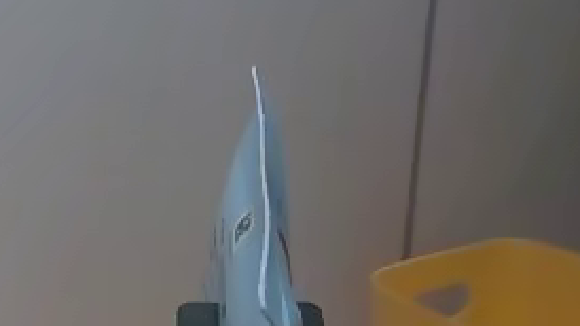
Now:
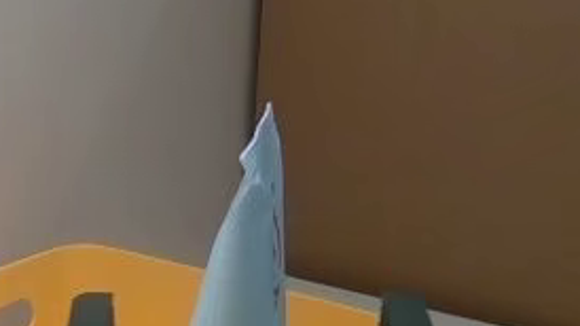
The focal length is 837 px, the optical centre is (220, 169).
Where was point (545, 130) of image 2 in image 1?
out of view
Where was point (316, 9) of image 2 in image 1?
out of view
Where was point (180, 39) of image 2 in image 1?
out of view
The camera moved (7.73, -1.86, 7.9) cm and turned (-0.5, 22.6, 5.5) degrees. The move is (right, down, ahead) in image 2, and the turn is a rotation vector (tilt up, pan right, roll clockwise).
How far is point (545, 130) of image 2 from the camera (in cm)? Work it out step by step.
Same point in image 1: out of view, so can't triangulate
Depth by eye ≈ 81.1 cm
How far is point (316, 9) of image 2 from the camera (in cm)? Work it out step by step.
Same point in image 1: out of view, so can't triangulate
Depth by eye ≈ 90.9 cm
